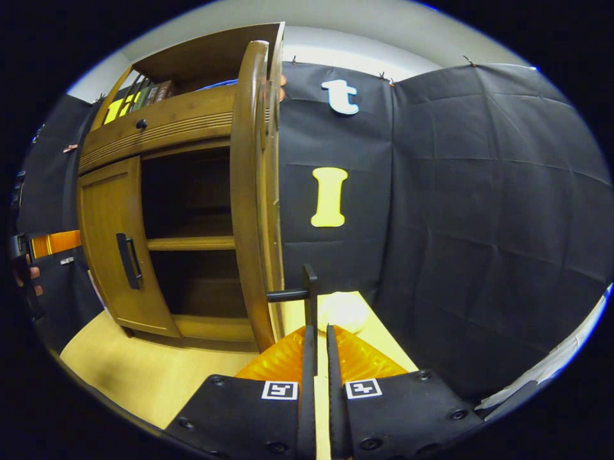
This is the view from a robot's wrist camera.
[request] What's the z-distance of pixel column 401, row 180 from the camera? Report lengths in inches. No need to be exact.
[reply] That's 40 inches.
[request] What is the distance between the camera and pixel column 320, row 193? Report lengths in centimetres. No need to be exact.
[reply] The camera is 103 centimetres from pixel column 320, row 193.
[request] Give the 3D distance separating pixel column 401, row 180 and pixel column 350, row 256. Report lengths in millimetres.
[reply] They're about 573 millimetres apart.
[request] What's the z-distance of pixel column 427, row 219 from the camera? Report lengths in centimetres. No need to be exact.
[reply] Roughly 87 centimetres.
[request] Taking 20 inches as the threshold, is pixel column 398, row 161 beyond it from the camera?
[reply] Yes
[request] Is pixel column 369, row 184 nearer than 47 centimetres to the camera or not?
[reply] No
